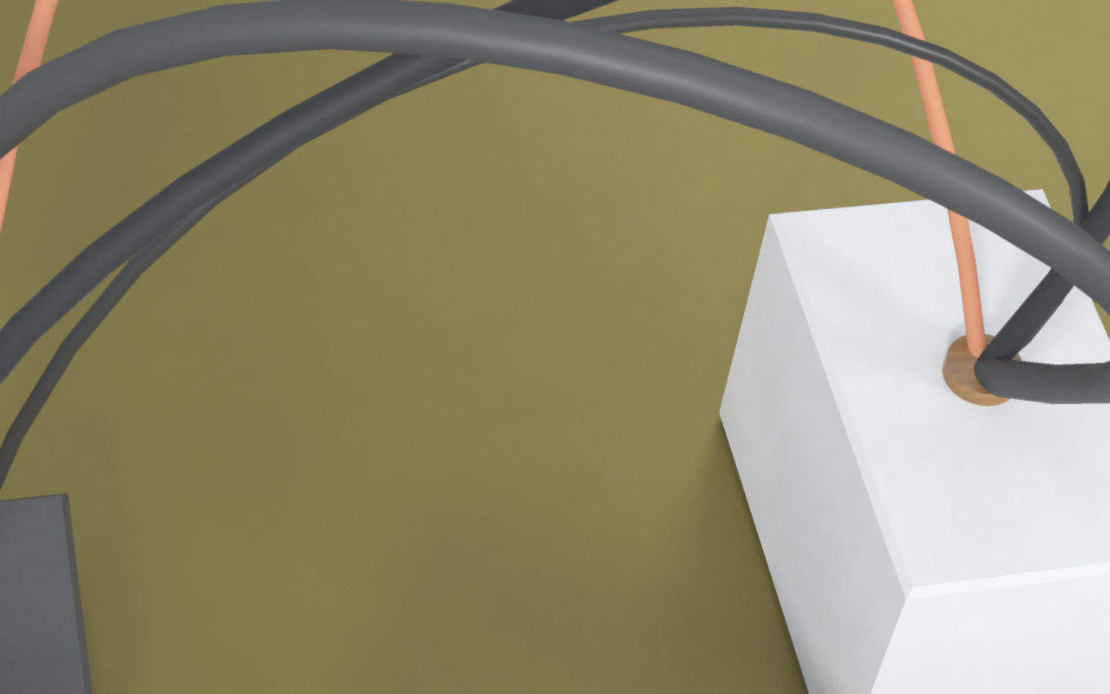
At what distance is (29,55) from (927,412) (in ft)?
0.799

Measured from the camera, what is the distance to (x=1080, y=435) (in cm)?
67.4

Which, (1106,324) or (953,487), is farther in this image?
(1106,324)

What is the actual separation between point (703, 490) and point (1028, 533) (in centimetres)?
13.6

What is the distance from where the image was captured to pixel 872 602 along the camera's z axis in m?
0.662

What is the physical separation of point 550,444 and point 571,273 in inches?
2.67

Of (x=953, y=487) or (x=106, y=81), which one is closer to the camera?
(x=106, y=81)

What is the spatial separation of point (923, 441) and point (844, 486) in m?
0.024

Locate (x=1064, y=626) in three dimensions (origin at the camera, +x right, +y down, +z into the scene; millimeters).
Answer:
(130, 71, 665)

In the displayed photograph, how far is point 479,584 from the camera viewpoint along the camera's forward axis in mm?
736

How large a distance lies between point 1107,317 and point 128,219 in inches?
15.64

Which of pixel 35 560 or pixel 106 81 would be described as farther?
pixel 35 560

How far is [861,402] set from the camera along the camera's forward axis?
67.3 centimetres

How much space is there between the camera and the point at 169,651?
0.711 meters

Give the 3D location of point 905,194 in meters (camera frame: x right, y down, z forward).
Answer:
(0.115, -0.050, 0.851)

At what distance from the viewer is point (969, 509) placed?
2.147ft

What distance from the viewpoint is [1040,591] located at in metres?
0.648

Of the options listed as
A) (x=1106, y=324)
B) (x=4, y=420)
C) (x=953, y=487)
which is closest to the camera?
(x=953, y=487)

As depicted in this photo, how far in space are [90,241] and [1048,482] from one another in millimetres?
309

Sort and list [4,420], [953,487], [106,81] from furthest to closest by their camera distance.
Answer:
1. [4,420]
2. [953,487]
3. [106,81]

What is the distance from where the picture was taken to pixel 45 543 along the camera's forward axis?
0.689 meters

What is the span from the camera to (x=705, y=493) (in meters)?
0.765

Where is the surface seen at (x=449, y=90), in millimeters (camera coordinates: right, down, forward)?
(-35, -85, 859)
